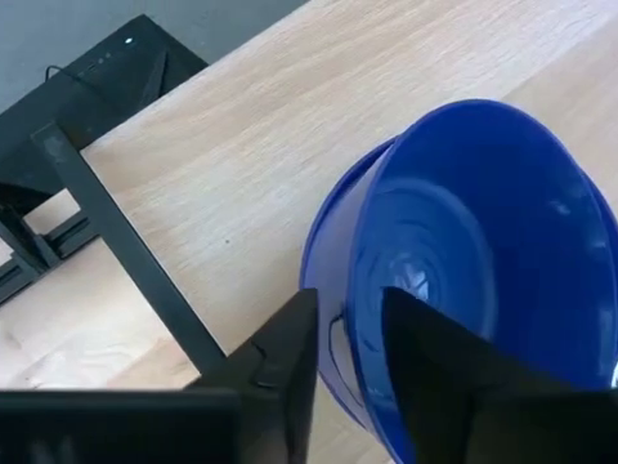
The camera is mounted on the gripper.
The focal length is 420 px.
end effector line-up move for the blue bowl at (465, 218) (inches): 2.0 right, then 0.1 up
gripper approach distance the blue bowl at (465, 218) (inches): 2.7
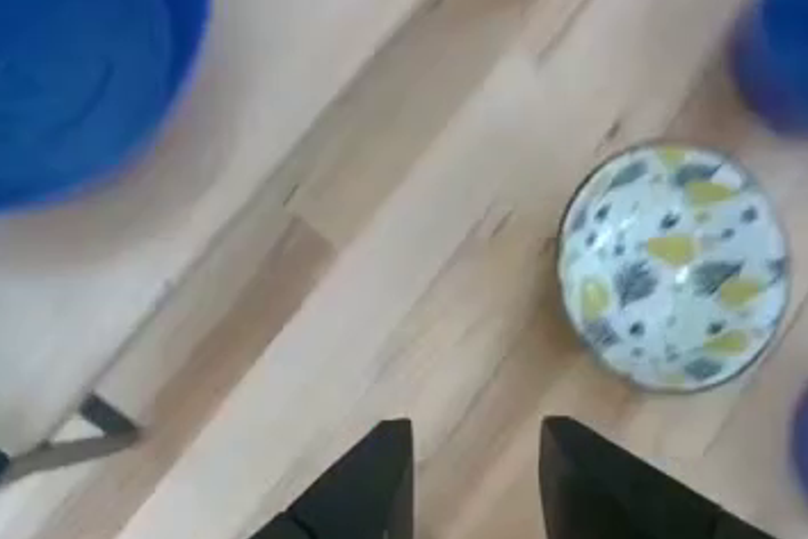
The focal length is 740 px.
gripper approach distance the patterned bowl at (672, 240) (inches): 12.0
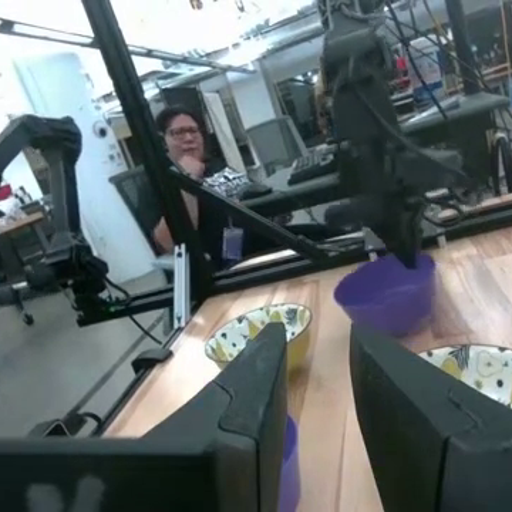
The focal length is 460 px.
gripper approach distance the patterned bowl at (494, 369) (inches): 7.4
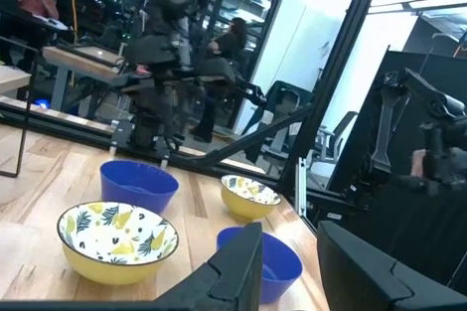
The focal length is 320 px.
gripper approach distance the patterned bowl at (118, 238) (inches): 9.8
